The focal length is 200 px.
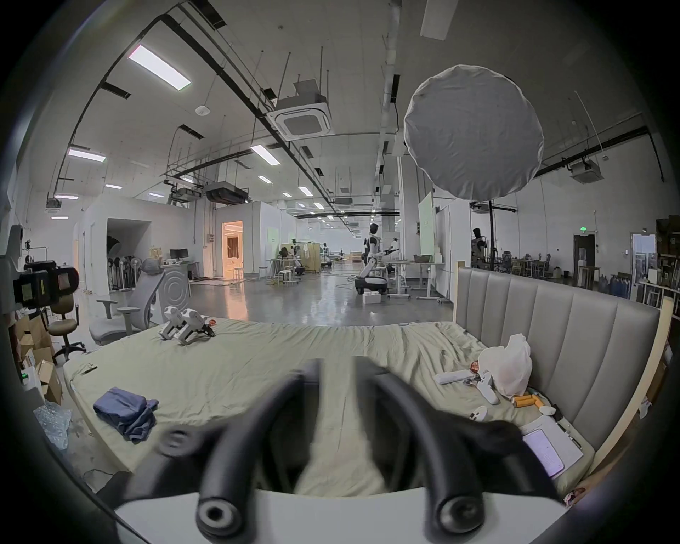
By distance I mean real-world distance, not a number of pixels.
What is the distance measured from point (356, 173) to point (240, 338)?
831.8 centimetres

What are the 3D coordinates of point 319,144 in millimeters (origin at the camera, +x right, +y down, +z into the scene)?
(-746, -4693, 6419)

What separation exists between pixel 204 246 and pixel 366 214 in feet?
20.835

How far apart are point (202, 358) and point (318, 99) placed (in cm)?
369.1

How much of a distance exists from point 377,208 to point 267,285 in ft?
16.702

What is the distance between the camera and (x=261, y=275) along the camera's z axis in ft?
22.783

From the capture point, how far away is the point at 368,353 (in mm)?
844

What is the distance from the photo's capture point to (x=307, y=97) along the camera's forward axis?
247.0 cm

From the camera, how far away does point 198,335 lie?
3.157ft

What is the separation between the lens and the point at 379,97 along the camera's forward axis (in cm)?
398.2

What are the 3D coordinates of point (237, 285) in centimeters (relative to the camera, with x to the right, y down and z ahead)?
(-320.8, 41.1, 577.9)

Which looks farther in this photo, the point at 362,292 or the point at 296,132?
the point at 362,292

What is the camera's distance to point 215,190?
5.722 m

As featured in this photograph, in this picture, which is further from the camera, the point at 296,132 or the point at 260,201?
the point at 260,201

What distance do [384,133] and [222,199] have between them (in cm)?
595.6

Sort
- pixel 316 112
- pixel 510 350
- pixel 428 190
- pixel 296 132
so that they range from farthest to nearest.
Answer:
pixel 428 190 > pixel 296 132 > pixel 316 112 > pixel 510 350

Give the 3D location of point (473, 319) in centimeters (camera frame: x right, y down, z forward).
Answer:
(69.0, 24.4, 87.7)

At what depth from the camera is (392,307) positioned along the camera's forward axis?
329.0cm

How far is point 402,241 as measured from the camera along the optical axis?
5.753 meters

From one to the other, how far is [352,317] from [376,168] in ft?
21.146

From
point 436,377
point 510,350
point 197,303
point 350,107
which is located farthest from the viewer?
point 350,107

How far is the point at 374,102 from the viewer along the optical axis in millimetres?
4214

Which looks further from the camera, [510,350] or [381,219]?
[381,219]
